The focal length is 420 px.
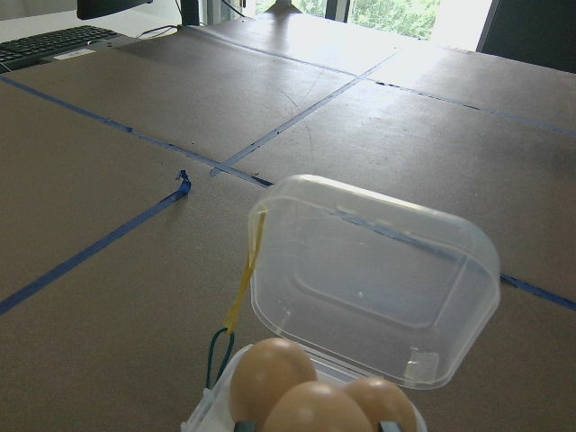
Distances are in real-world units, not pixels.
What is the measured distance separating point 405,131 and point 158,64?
0.425 metres

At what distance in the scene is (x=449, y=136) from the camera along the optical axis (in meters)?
0.574

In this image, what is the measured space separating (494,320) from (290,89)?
1.560 ft

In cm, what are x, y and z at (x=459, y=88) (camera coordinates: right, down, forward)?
(30.6, -23.2, 74.8)

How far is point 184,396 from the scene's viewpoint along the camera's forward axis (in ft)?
0.781

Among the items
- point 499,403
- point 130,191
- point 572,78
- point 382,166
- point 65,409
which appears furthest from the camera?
point 572,78

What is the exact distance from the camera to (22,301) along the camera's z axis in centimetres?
28.2

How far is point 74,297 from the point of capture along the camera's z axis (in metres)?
0.289

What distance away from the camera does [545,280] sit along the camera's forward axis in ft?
1.146

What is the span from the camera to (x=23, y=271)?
304mm

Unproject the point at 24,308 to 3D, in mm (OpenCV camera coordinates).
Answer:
(-175, 60, 278)

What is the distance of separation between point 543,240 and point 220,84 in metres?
0.491

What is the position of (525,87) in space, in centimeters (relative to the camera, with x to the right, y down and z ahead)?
(45.0, -24.9, 79.4)

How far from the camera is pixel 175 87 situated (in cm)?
62.5

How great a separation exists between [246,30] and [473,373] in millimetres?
893

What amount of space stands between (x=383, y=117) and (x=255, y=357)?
0.491 meters

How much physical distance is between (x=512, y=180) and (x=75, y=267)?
1.517 ft

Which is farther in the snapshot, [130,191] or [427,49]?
[427,49]

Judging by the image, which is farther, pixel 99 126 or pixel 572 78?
pixel 572 78

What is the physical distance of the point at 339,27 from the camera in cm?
107.3

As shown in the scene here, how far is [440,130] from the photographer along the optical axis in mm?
585

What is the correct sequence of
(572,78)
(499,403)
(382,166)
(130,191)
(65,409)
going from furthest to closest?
(572,78) > (382,166) > (130,191) > (499,403) > (65,409)
